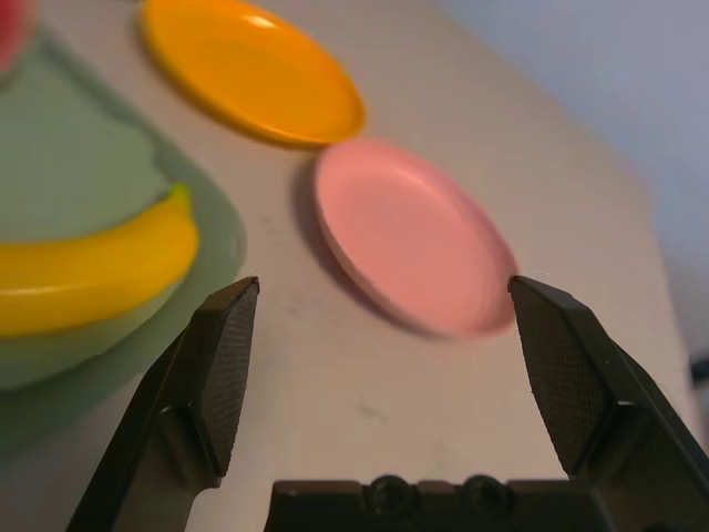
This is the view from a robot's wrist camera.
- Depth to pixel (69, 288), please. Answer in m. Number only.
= 0.170
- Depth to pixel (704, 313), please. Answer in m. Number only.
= 0.860
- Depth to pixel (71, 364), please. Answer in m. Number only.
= 0.179
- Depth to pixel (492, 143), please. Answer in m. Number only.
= 0.539
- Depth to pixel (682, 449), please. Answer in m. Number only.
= 0.067
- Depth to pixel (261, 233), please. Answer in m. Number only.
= 0.272
